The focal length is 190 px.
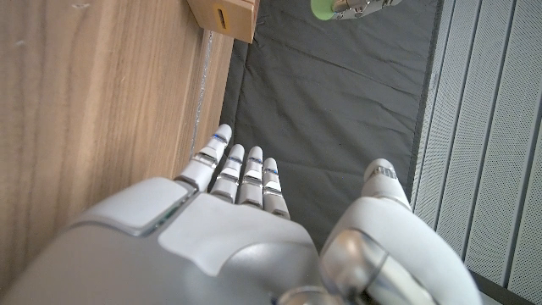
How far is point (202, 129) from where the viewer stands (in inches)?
17.87

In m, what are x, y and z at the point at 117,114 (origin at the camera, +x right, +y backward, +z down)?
(-0.137, -0.164, -0.036)

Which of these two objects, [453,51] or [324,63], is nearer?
[324,63]

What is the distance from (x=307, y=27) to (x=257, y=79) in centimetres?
27.0

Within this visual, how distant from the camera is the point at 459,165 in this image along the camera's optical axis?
4.240 ft

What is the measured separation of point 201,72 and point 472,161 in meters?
1.694

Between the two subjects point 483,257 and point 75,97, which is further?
point 483,257

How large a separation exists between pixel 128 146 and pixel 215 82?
0.351 meters

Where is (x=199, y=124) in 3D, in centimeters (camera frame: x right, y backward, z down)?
(-16.7, -42.0, -7.1)

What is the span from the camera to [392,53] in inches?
31.20

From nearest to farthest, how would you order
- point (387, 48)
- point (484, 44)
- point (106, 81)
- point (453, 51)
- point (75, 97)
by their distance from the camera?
point (75, 97), point (106, 81), point (387, 48), point (484, 44), point (453, 51)

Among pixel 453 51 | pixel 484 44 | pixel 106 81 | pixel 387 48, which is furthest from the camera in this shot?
pixel 453 51

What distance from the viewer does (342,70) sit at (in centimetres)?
74.4

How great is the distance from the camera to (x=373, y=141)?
2.556 feet

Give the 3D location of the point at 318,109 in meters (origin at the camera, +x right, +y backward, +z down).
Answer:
(0.168, -0.725, -0.176)

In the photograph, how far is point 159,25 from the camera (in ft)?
0.660

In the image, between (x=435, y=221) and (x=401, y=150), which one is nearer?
(x=401, y=150)

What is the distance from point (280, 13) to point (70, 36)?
2.382 feet

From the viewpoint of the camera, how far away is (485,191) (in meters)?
1.146

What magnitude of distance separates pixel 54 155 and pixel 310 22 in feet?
2.654

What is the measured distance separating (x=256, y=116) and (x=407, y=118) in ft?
2.151

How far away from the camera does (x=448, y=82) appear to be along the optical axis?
1467 millimetres

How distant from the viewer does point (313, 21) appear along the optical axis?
0.715 m
